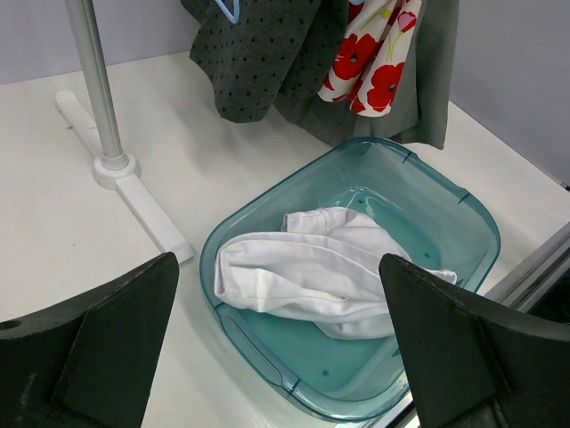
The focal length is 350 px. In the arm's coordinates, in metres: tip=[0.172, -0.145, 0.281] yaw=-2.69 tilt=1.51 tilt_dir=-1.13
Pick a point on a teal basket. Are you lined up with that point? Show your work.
Teal basket: pixel (341, 381)
Going straight down, the gripper lands at: (242, 390)
Gap right in the picture ≈ 0.110 m
Gap up in the picture ≈ 0.013 m
Picture right, in the arm's axes = (cos(yaw), sin(yaw)) = (cos(-2.69), sin(-2.69)) = (-0.900, -0.436)
Picture up, in the arm's axes = (-sin(yaw), cos(yaw)) = (0.436, -0.900)
Move = gap right · picture right + gap up · picture up = 0.110 · (-0.900, -0.436) + 0.013 · (0.436, -0.900) = (-0.093, -0.060) m
Target = tip + move = (0.172, -0.145) + (-0.093, -0.060) = (0.079, -0.205) m
Distance to move = √((-0.093)² + (-0.060)²) = 0.111 m
Lined up (within 0.02 m)? 0.111 ≥ 0.02, so no
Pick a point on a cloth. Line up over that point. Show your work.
Cloth: pixel (312, 271)
Going straight down, the gripper lands at: (242, 390)
Gap right in the picture ≈ 0.059 m
Gap up in the picture ≈ 0.099 m
Picture right, in the arm's axes = (cos(yaw), sin(yaw)) = (cos(-2.69), sin(-2.69)) = (-0.900, -0.436)
Picture up, in the arm's axes = (-sin(yaw), cos(yaw)) = (0.436, -0.900)
Move = gap right · picture right + gap up · picture up = 0.059 · (-0.900, -0.436) + 0.099 · (0.436, -0.900) = (-0.010, -0.115) m
Target = tip + move = (0.172, -0.145) + (-0.010, -0.115) = (0.162, -0.260) m
Distance to move = √((-0.010)² + (-0.115)²) = 0.115 m
Lined up before the move (within 0.02 m)? 0.115 ≥ 0.02, so no
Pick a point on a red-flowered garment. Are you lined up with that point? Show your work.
Red-flowered garment: pixel (365, 73)
Going straight down, the gripper lands at: (242, 390)
Gap right in the picture ≈ 0.119 m
Gap up in the picture ≈ 0.344 m
Picture right, in the arm's axes = (cos(yaw), sin(yaw)) = (cos(-2.69), sin(-2.69)) = (-0.900, -0.436)
Picture up, in the arm's axes = (-sin(yaw), cos(yaw)) = (0.436, -0.900)
Move = gap right · picture right + gap up · picture up = 0.119 · (-0.900, -0.436) + 0.344 · (0.436, -0.900) = (0.043, -0.361) m
Target = tip + move = (0.172, -0.145) + (0.043, -0.361) = (0.215, -0.506) m
Distance to move = √(0.043² + (-0.361)²) = 0.364 m
Lined up (within 0.02 m)? 0.364 ≥ 0.02, so no
